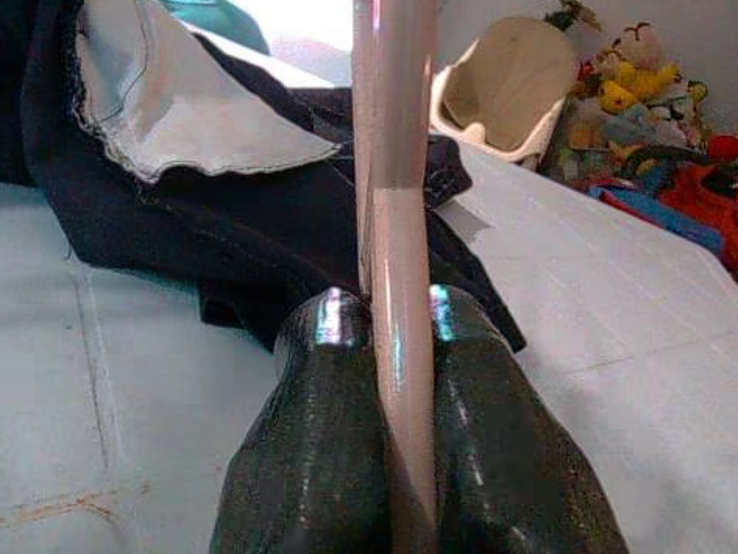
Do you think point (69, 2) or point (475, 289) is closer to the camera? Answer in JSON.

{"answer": "point (69, 2)"}

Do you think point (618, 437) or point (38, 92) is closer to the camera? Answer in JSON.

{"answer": "point (38, 92)"}

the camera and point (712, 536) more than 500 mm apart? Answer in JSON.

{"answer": false}

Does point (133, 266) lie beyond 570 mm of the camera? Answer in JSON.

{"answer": false}

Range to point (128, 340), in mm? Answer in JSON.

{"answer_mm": 203}

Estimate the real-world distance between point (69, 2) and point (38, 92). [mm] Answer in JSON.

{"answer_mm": 33}

